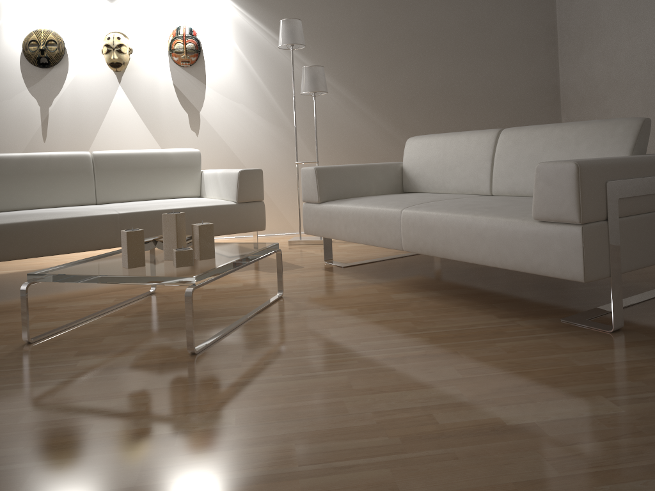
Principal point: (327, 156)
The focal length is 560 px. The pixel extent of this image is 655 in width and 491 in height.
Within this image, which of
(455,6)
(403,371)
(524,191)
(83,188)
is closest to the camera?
(403,371)

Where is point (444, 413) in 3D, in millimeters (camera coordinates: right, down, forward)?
(279, 616, 1340)

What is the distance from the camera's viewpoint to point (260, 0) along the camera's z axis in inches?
185

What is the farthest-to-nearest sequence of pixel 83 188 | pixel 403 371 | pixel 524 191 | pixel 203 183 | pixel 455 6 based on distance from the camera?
pixel 455 6
pixel 203 183
pixel 83 188
pixel 524 191
pixel 403 371

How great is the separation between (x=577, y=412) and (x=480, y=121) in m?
3.82

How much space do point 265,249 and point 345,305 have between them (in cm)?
41

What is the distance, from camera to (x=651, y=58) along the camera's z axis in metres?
3.90

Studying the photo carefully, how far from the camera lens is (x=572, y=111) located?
4.88m

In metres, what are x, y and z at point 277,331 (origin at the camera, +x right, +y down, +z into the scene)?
(-0.18, 0.64, 2.04)

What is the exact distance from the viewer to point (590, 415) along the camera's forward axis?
1.29 meters

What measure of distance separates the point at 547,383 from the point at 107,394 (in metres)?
1.19

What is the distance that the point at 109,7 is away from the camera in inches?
178

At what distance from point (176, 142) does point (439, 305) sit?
2.94 meters

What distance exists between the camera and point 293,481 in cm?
109

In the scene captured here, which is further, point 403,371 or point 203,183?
point 203,183

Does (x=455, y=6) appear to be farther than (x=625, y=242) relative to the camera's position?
Yes

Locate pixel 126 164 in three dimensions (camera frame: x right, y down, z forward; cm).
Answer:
(-133, 6, 369)

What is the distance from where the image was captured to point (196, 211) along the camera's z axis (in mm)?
3279

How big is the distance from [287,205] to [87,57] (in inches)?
79.0

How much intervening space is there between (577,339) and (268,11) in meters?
3.64

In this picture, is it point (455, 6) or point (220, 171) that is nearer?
point (220, 171)

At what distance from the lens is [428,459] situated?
114 cm

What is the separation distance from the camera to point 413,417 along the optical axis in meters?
1.33
